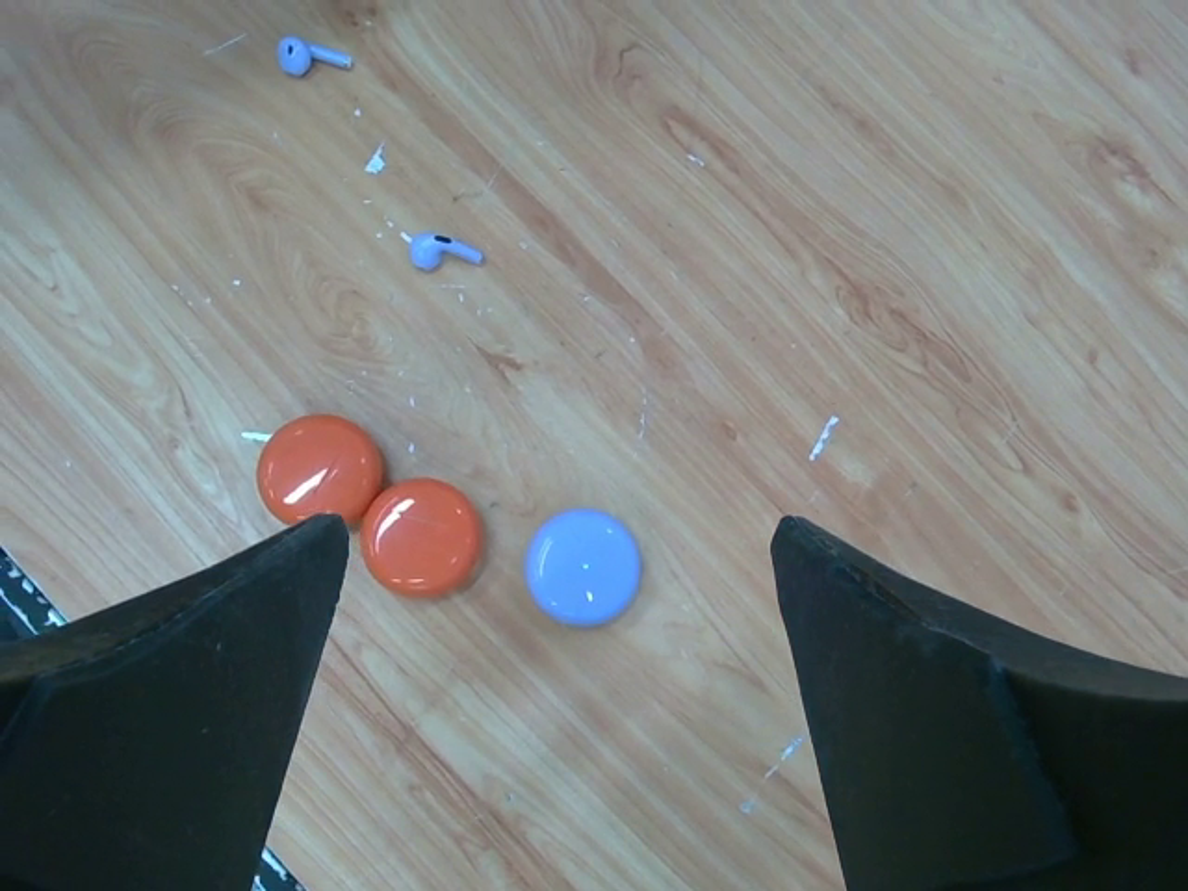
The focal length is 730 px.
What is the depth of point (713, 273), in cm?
36.0
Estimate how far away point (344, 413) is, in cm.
31.9
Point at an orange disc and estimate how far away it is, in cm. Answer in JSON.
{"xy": [422, 528], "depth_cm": 29.3}
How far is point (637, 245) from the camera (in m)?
0.357
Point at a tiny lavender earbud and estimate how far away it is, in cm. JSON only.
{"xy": [427, 245], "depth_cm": 32.8}
